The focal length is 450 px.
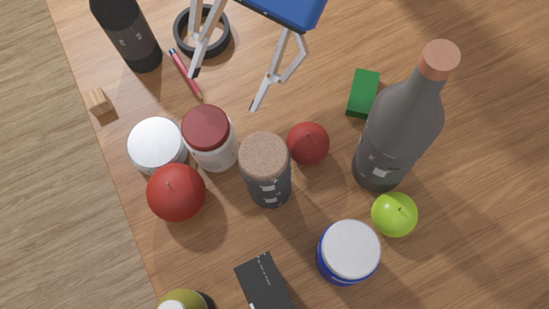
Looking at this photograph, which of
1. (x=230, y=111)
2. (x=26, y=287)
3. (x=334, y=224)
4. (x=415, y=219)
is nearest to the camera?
(x=334, y=224)

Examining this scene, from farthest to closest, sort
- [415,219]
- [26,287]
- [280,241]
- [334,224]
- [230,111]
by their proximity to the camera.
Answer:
1. [26,287]
2. [230,111]
3. [280,241]
4. [415,219]
5. [334,224]

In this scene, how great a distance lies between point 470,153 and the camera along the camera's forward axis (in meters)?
0.646

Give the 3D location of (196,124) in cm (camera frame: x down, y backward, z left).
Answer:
(-3.8, -57.2, 10.0)

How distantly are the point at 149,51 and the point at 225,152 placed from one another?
0.214 meters

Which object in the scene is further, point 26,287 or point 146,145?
point 26,287

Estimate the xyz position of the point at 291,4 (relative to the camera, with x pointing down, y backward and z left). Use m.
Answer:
(-0.165, -0.490, -0.019)

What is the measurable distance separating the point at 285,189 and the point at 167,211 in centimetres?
15.5

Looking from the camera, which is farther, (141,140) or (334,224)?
(141,140)

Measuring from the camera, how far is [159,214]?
0.582 meters

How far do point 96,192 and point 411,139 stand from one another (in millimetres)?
1250

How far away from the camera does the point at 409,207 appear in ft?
1.872

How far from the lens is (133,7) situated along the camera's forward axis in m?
0.594

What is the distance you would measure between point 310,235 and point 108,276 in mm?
972

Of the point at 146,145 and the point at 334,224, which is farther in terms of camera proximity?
the point at 146,145

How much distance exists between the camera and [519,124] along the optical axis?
2.157 ft

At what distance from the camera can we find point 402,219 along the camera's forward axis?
56.5 centimetres

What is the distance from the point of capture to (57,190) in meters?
1.468

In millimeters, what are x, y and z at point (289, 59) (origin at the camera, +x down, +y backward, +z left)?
(-151, -711, -24)

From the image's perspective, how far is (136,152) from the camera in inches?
24.87

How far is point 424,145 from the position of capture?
1.507ft

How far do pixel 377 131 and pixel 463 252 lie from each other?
25.1cm

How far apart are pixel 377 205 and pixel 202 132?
246 mm
